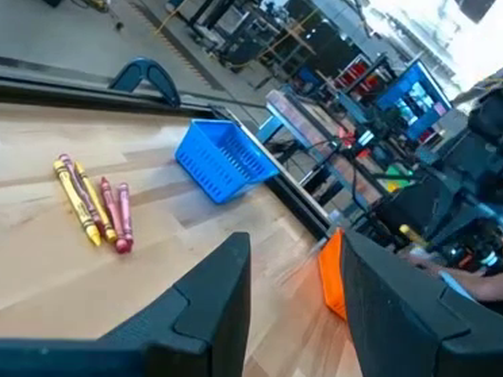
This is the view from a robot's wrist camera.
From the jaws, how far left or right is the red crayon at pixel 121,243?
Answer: Left 12.8 cm
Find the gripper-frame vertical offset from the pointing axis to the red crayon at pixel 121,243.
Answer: Down 12.0 cm
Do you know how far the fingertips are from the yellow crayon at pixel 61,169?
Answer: 32.6 cm
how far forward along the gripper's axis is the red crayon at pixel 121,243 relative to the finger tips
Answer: 22.8 cm
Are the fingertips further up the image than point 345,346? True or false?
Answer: True
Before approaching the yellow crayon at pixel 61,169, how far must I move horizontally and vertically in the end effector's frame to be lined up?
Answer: Left 18.4 cm / down 6.5 cm
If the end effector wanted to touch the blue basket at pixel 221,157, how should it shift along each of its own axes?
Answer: Left 6.2 cm / down 10.5 cm / forward 42.7 cm
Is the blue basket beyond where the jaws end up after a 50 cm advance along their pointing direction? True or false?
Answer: False
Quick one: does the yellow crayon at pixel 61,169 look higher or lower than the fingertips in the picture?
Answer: Higher
